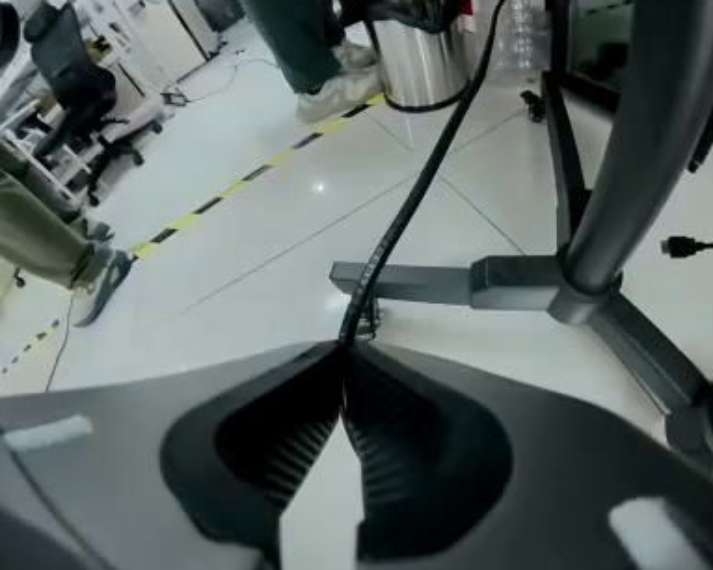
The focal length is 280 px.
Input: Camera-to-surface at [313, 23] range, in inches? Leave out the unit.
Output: 20.1
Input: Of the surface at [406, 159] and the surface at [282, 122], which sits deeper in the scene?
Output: surface at [282, 122]
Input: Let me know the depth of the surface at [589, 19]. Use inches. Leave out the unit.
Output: 10.7
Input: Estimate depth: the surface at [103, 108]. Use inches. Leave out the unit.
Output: 42.7
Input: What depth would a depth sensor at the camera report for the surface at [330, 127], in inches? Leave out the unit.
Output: 28.7
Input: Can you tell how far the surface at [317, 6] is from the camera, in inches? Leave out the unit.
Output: 19.1
